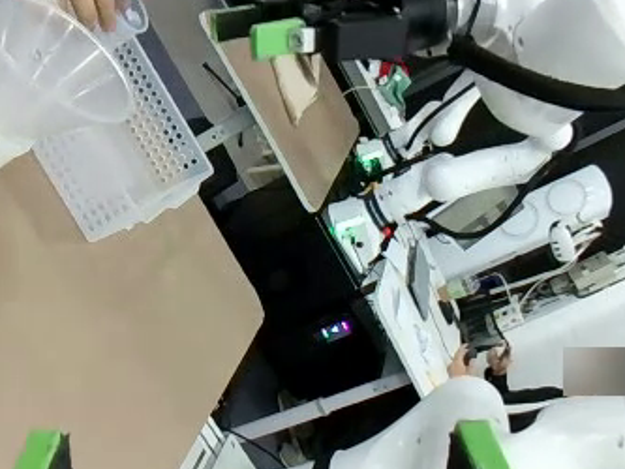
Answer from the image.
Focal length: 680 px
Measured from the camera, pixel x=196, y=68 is 3.77 metres away.
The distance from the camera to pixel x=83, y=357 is 0.57 metres.
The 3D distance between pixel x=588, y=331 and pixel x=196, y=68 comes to 3.05 metres.
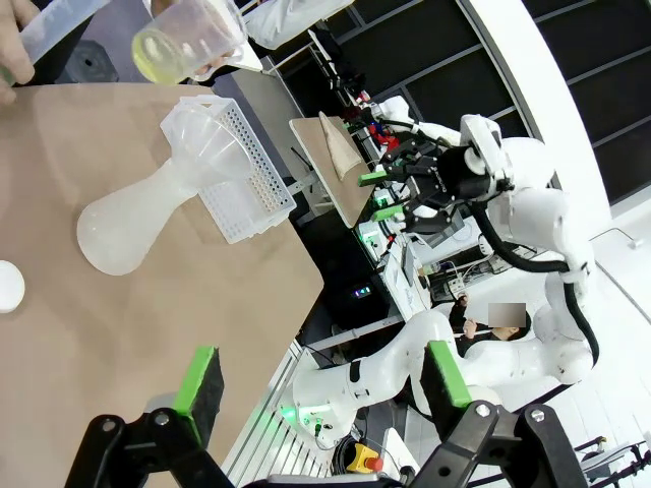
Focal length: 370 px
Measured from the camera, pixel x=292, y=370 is 0.90 metres away.
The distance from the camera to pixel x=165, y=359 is 0.43 metres.
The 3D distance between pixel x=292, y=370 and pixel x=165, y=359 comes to 0.51 metres.
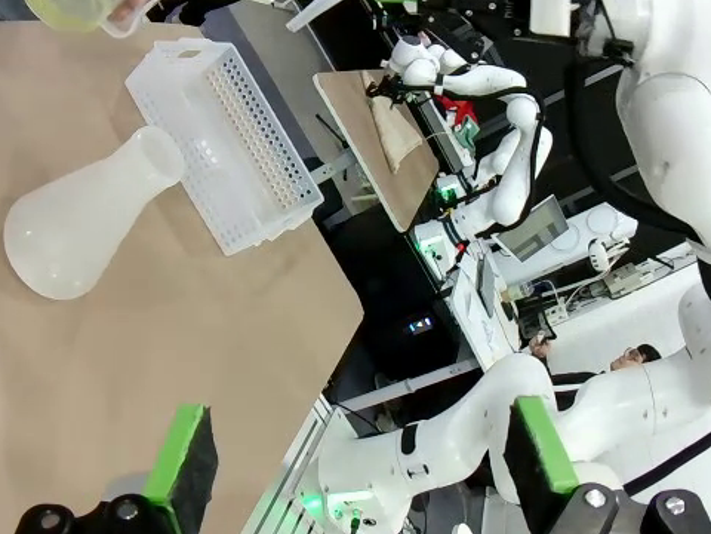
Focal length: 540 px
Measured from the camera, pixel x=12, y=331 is 0.37 metres away.
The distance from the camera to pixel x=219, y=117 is 0.80 metres.
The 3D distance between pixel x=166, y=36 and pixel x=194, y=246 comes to 0.38 metres.
